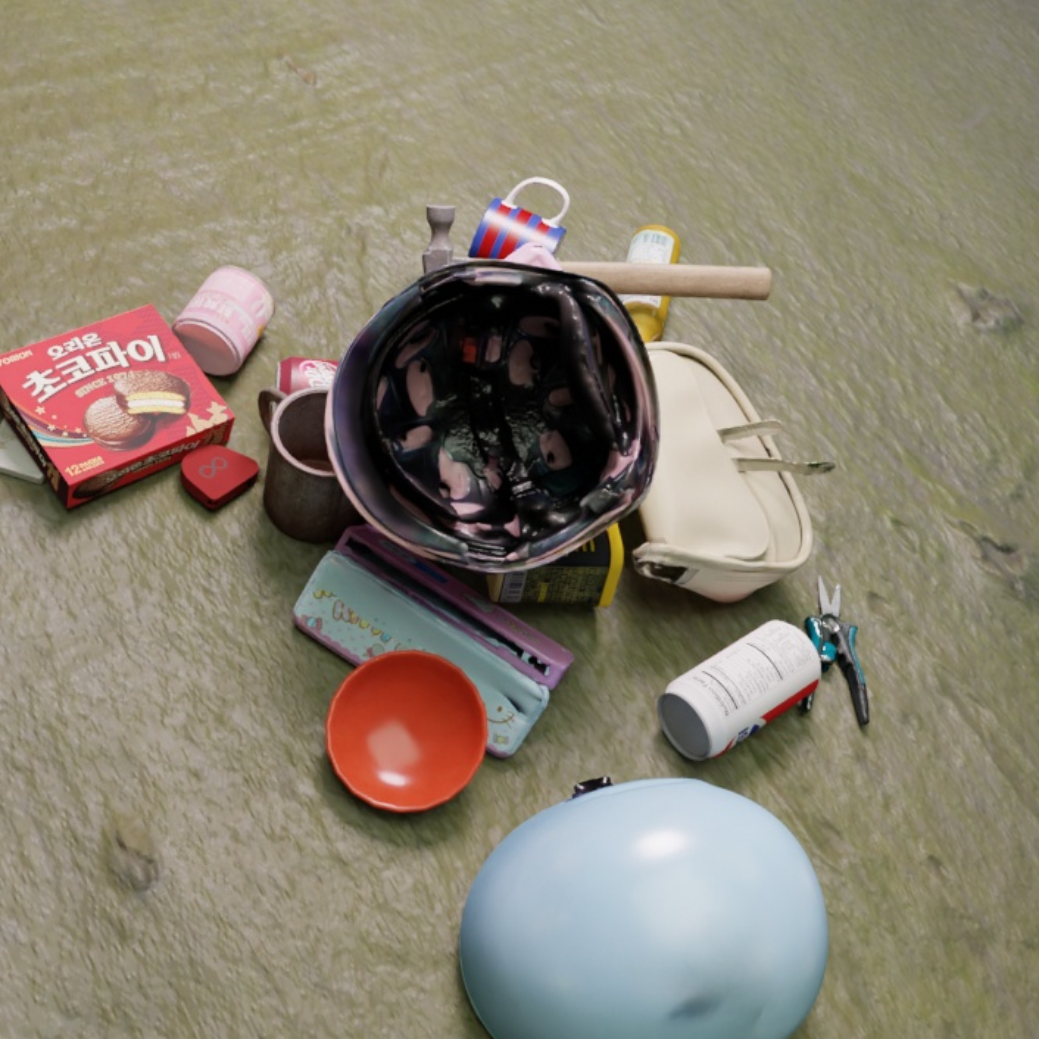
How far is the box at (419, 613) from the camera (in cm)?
109.4
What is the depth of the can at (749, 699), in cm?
111.9
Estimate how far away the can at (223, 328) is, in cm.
119.5
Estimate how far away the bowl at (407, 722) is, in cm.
103.0
